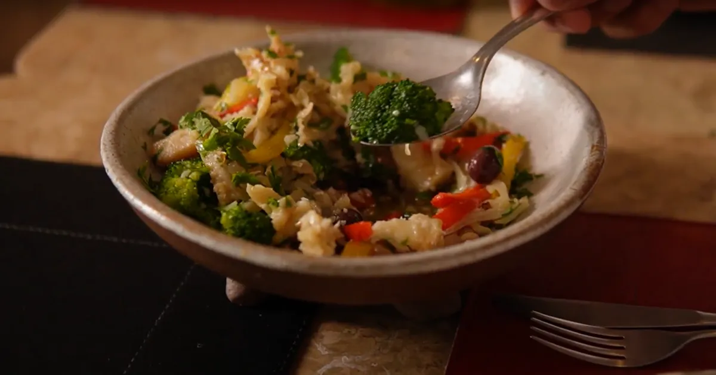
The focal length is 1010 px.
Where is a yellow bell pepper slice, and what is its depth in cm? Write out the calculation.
Position in the image: (511, 157)
Edge pixels: (507, 189), (517, 135)
Span in the image = √((517 − 507)² + (189 − 135)²) = 55 px
True span ≈ 2.5 cm
Depth = focal length × true span / span in the image = 1010 × 2.5 / 55 = 45.9 cm
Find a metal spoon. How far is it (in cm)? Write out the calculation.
Position in the image: (474, 74)
Edge pixels: (392, 145), (538, 6)
Span in the image = √((538 − 392)² + (145 − 6)²) = 202 px
True span ≈ 9.5 cm
Depth = focal length × true span / span in the image = 1010 × 9.5 / 202 = 47.5 cm
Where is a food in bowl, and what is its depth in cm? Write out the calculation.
Position in the image: (322, 170)
Edge pixels: (150, 133), (528, 190)
Span in the image = √((528 − 150)² + (190 − 133)²) = 382 px
True span ≈ 17.0 cm
Depth = focal length × true span / span in the image = 1010 × 17.0 / 382 = 44.9 cm
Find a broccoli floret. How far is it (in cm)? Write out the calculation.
Position in the image: (397, 113)
Edge pixels: (349, 118), (451, 106)
Span in the image = √((451 − 349)² + (118 − 106)²) = 103 px
True span ≈ 4.6 cm
Depth = focal length × true span / span in the image = 1010 × 4.6 / 103 = 45.1 cm
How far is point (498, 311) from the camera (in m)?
0.429
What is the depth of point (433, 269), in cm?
36.6
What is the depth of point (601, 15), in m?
0.512
